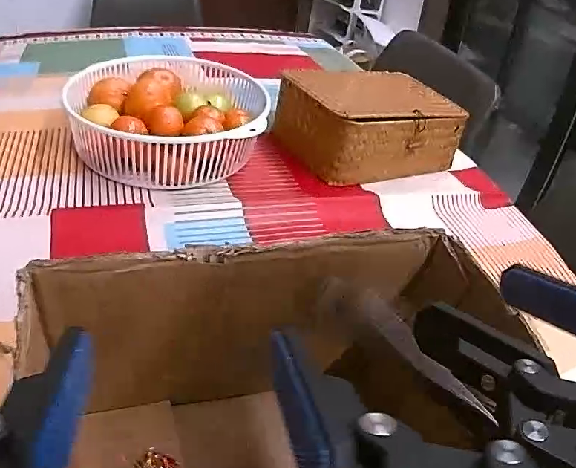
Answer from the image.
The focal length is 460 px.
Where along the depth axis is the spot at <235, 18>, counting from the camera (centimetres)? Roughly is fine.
231
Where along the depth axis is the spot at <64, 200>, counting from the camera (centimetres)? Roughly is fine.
44
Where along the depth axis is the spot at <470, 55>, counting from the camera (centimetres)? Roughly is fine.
177
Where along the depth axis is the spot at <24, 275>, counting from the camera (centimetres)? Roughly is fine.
17
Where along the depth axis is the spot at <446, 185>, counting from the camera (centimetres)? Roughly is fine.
63
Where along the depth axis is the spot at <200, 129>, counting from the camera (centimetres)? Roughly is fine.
48
